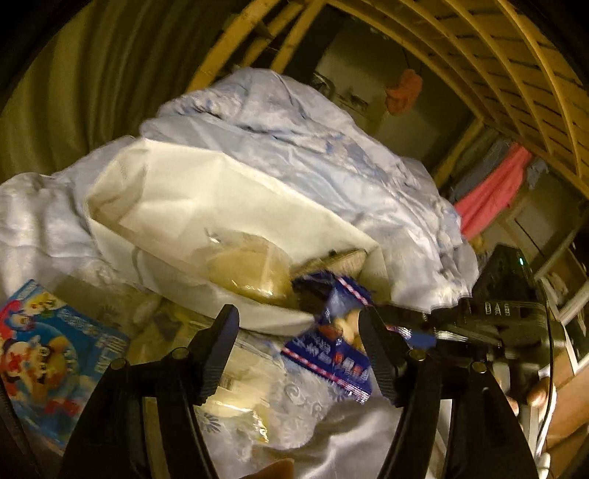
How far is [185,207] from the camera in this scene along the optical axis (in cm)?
25.1

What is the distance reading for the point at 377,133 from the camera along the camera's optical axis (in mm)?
2328

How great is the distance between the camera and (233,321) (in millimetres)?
102

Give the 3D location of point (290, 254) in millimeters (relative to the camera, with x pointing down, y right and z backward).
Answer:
(6, -11, -305)

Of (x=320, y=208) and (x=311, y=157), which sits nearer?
(x=320, y=208)

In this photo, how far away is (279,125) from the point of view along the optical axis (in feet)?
1.54

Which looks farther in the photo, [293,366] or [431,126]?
[431,126]

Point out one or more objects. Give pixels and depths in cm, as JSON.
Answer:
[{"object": "white bag", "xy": [235, 206], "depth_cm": 26.7}]

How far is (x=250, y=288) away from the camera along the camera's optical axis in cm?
19.7

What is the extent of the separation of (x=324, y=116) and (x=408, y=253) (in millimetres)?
430

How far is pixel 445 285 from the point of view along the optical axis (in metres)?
0.36

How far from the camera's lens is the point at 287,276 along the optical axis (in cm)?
22.8

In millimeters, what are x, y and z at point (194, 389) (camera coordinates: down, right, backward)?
(51, -38, -65)

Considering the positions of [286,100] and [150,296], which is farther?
[286,100]

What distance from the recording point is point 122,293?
0.15 meters

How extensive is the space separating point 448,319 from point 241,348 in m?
0.17

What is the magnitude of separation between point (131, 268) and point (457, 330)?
0.26m

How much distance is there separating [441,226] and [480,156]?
0.69 m
